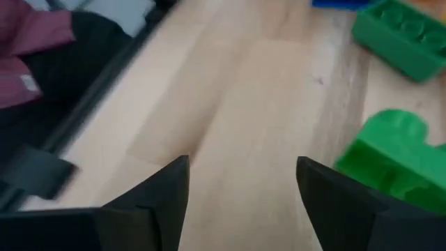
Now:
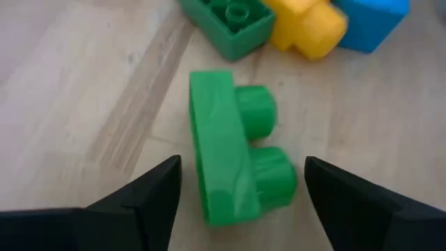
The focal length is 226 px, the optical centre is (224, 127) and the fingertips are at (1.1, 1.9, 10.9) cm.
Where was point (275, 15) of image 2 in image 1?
out of view
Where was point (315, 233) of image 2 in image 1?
out of view
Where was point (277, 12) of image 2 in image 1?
out of view
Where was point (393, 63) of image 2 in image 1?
out of view
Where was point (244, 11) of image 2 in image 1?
[442, 39]
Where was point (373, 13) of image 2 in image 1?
out of view
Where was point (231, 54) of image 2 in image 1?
[426, 76]
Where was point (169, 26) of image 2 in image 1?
[346, 53]
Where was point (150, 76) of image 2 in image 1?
[343, 95]
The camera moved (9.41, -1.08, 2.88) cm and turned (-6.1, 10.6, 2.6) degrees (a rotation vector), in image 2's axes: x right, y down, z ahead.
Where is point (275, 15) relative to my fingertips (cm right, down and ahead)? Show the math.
Match in image 1: out of view, so can't triangulate
Estimated depth: about 12.3 cm
Right of the camera = (x - centre x) * depth / focal length = (275 - 224) * 12.3 / 226 = 2.8 cm
Down from the camera = (y - centre y) * depth / focal length = (15 - 127) * 12.3 / 226 = -6.1 cm
From the fingertips = (right, down, depth) - fingertips = (2.8, -6.1, 12.3) - (1.1, 1.9, 10.9) = (1.7, -8.0, 1.4) cm
Between the fingers? no
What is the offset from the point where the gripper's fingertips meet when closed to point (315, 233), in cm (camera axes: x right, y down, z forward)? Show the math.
Match in image 1: out of view, so can't triangulate
Estimated depth: about 10.1 cm
Right of the camera = (x - centre x) * depth / focal length = (315 - 224) * 10.1 / 226 = 4.1 cm
Down from the camera = (y - centre y) * depth / focal length = (233 - 127) * 10.1 / 226 = 4.7 cm
From the fingertips = (right, down, depth) - fingertips = (4.1, 4.7, 10.1) - (1.1, 1.9, 10.9) = (3.0, 2.8, -0.8) cm
Between the fingers? no
